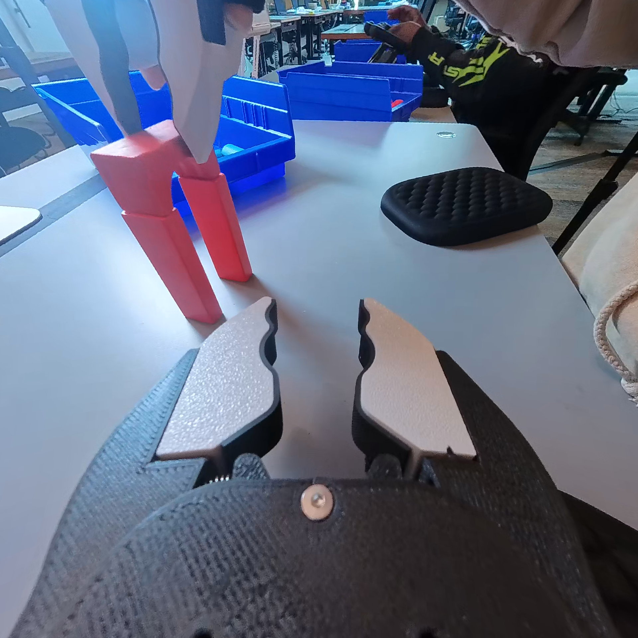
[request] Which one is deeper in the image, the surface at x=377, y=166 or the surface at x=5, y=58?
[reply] The surface at x=5, y=58.
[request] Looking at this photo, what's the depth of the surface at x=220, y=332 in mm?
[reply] Approximately 101 millimeters.
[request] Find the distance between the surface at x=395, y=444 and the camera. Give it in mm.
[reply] Approximately 65 millimeters.
